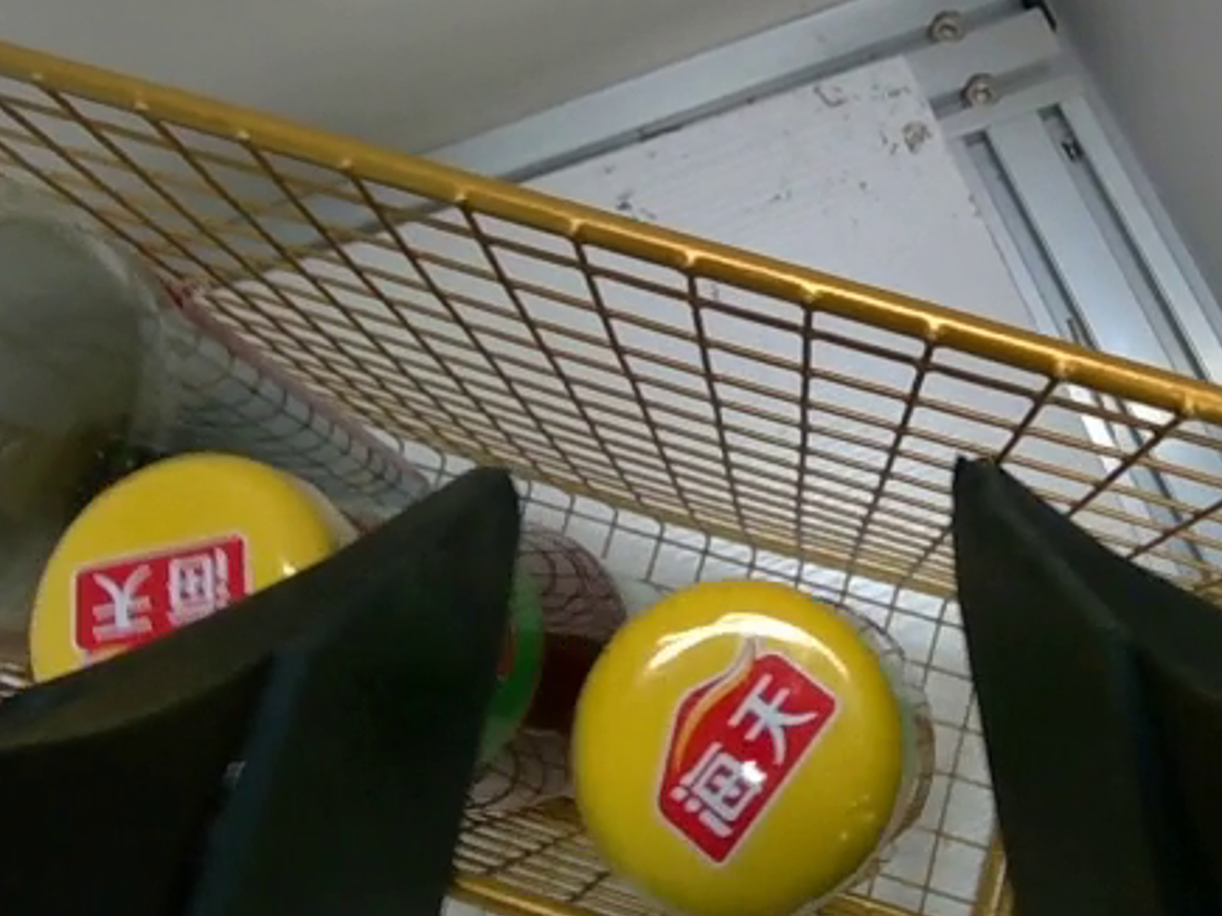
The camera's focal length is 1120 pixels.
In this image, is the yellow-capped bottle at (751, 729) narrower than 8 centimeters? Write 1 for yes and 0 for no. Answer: 1
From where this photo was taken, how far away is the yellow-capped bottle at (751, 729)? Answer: 10.6 centimeters.
